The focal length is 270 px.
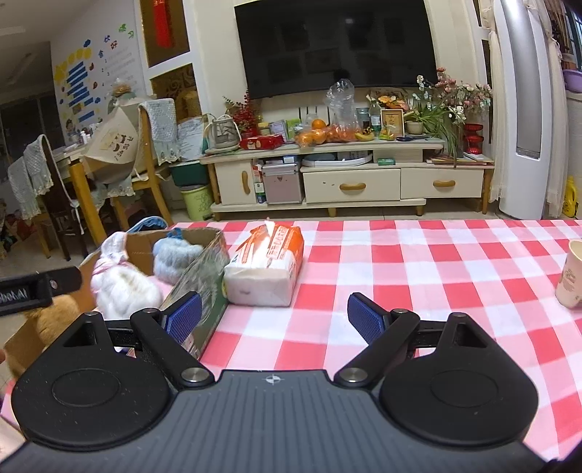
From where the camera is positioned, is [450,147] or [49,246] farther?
[49,246]

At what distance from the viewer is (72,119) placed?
1.931m

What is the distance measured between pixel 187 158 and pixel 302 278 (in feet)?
5.028

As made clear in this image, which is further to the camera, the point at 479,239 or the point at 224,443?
the point at 479,239

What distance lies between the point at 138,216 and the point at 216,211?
2.680ft

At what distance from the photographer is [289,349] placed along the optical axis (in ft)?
0.988

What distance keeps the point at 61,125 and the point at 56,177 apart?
1541 millimetres

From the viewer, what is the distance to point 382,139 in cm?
131.3

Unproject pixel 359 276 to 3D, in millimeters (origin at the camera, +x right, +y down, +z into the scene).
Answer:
(121, 71, 402)

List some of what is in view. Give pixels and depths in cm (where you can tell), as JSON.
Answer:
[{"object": "paper cup", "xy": [571, 278]}, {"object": "orange-and-white soft pack", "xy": [267, 262], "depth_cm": 36.4}, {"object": "box", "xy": [204, 287]}]

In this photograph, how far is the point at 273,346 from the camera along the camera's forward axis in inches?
12.12

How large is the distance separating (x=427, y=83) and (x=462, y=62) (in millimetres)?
321

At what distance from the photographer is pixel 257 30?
1294 mm

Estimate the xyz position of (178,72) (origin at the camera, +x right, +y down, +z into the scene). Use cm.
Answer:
(-69.4, -107.3, 156.1)

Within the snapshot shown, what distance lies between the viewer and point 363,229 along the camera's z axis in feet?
1.726

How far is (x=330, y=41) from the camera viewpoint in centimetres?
124.9

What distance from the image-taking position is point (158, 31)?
1369mm

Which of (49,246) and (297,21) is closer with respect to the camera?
(297,21)
